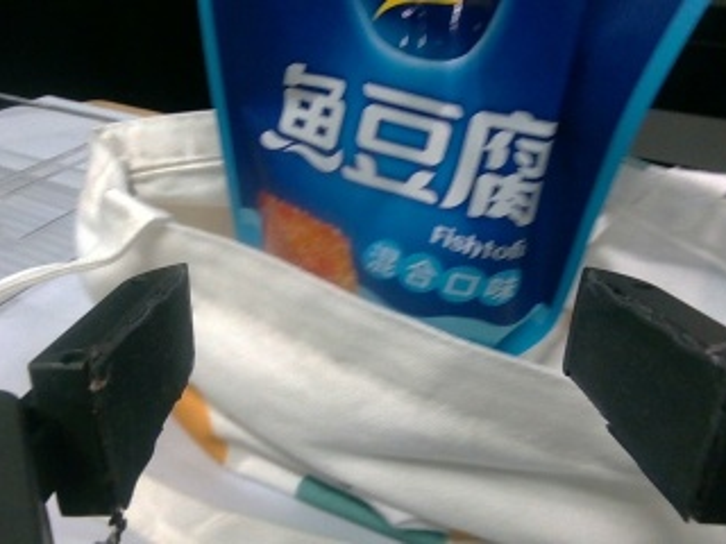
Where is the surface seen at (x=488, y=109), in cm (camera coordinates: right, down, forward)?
(4.1, -5.3, 16.3)

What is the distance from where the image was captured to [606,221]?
0.838 ft

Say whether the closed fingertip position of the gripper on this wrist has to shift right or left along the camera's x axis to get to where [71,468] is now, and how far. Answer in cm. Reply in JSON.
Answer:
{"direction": "left", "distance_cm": 3.9}

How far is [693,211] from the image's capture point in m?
0.235

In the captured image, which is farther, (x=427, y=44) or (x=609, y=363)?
(x=427, y=44)

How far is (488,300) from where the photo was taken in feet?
0.607

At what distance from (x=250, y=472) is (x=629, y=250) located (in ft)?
0.710

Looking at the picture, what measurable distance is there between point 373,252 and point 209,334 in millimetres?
68

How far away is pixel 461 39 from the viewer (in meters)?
0.162

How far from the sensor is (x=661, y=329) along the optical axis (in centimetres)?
7.6

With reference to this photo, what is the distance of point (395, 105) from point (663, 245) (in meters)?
0.163

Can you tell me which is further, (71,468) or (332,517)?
(332,517)

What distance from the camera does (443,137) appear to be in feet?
0.564

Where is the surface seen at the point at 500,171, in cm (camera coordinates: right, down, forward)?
(4.5, -3.3, 16.5)

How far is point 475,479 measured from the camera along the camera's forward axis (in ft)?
0.532

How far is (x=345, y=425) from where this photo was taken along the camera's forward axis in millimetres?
158

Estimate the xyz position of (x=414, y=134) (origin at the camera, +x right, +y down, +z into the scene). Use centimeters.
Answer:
(1.8, -4.8, 17.6)

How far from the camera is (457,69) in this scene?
0.542ft

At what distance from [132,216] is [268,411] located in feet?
0.273

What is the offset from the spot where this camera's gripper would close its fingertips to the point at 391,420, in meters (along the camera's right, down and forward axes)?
(0.007, 0.039, 0.040)

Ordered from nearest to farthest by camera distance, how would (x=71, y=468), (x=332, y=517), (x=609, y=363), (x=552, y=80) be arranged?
(x=71, y=468), (x=609, y=363), (x=552, y=80), (x=332, y=517)

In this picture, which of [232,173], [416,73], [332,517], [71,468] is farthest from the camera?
[232,173]

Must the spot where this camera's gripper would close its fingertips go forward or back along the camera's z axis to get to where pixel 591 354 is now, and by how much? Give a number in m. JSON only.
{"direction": "back", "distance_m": 0.019}

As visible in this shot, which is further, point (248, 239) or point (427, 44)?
point (248, 239)

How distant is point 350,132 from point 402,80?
27 millimetres

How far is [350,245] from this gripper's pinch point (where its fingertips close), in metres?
0.085

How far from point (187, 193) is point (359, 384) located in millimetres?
176
